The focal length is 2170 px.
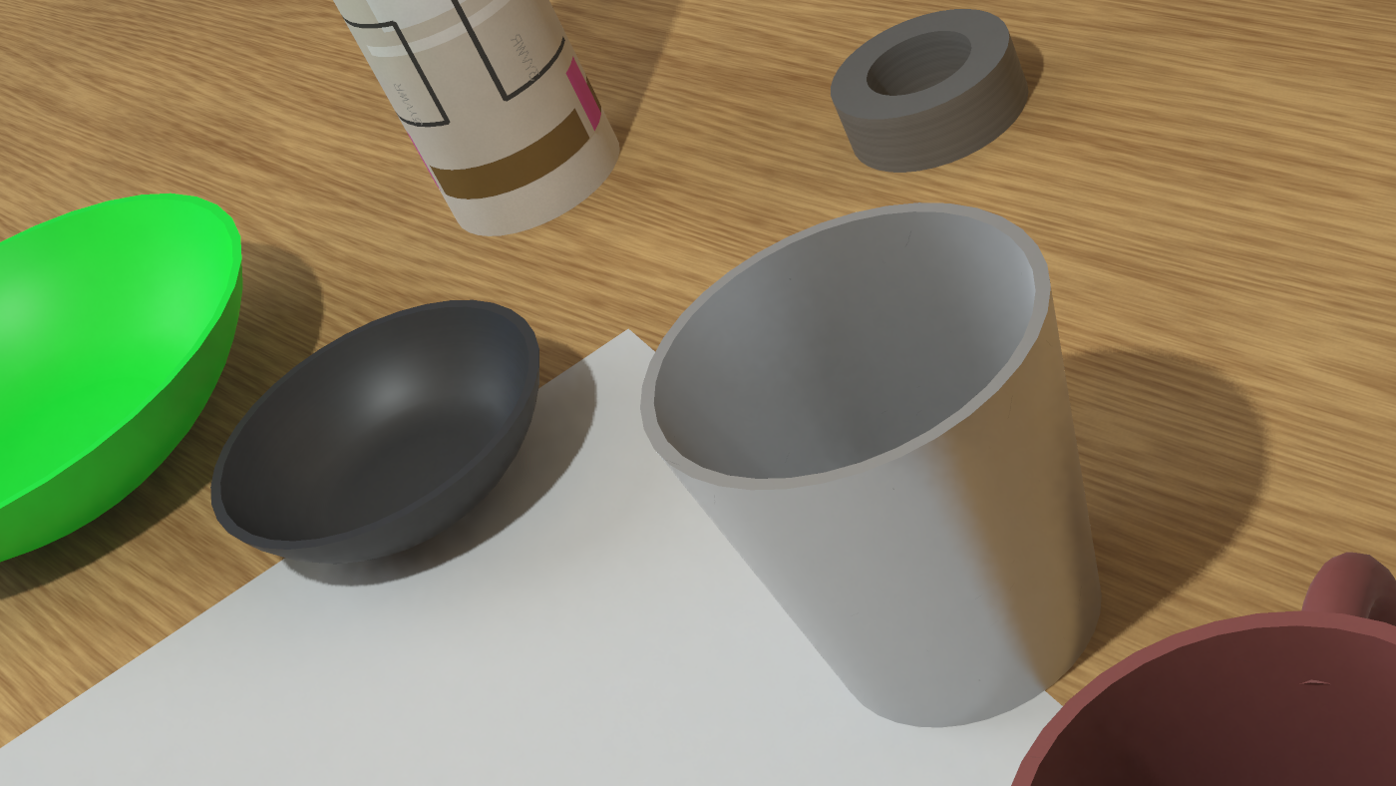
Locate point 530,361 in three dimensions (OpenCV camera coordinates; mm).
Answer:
(-44, -8, 573)

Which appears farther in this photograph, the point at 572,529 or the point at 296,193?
the point at 296,193

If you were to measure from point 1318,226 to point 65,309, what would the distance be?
0.412 m

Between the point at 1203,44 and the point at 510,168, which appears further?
the point at 510,168

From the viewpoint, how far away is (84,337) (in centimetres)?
72.3

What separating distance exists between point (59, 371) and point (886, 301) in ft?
1.173

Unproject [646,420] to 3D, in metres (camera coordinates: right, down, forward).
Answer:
(-0.010, 0.005, 0.433)

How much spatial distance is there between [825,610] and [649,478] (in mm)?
136

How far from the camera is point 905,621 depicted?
427 mm

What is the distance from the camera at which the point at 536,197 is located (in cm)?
67.8

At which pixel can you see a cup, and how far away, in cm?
[926, 526], 40.8 cm

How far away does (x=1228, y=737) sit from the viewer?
34.2cm

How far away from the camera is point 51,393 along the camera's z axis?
0.715 m

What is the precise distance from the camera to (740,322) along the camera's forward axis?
1.521 feet

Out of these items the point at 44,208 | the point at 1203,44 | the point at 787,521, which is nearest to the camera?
the point at 787,521

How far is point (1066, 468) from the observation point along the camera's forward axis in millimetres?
430

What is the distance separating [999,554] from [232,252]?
31.7 cm

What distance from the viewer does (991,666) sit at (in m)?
0.440
